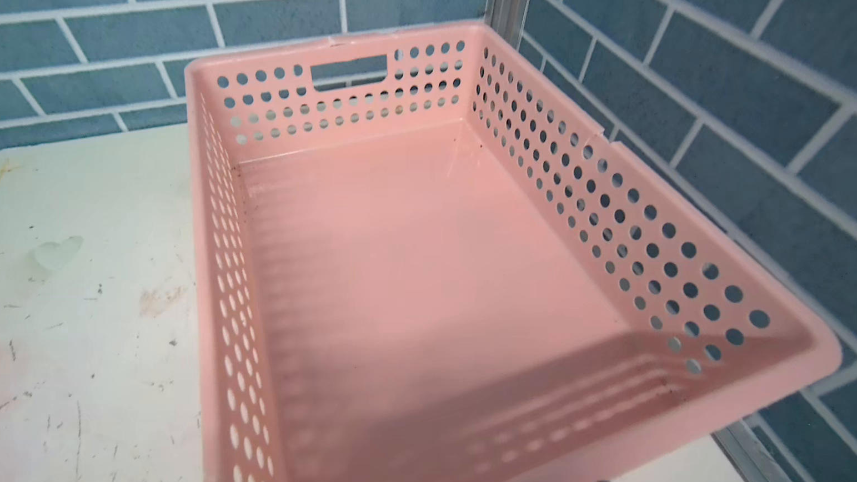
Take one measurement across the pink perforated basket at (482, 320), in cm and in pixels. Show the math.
Actual size ≈ 26.1 cm
Edges: (200, 335), (767, 273)
Size in pixels = sqrt((767 - 200)^2 + (335 - 273)^2) = 570 px
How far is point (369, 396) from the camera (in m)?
0.22
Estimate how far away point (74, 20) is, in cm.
33.4
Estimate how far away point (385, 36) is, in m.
0.32
